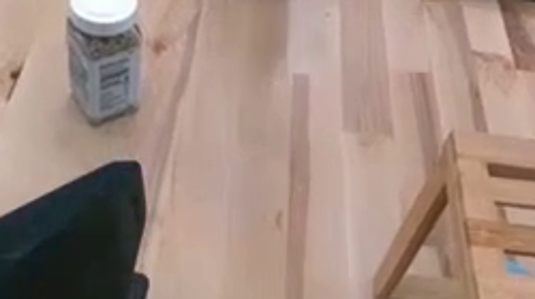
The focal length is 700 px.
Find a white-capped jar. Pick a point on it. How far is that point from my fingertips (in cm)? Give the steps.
Where the fingertips would meet: pixel (384, 196), depth ≈ 10.9 cm
White-capped jar: pixel (103, 5), depth ≈ 47.3 cm
Ahead = object depth - fingertip depth = 47.3 - 10.9 = 36.4 cm
Right of the fingertips ≈ -15.5 cm
Down from the fingertips ≈ -6.8 cm
Straight-line distance = √(ahead² + right² + down²) = √(36.4² + (-15.5)² + (-6.8)²) = 40.1 cm
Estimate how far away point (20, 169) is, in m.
0.494
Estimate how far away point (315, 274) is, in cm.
48.5
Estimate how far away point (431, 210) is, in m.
0.396
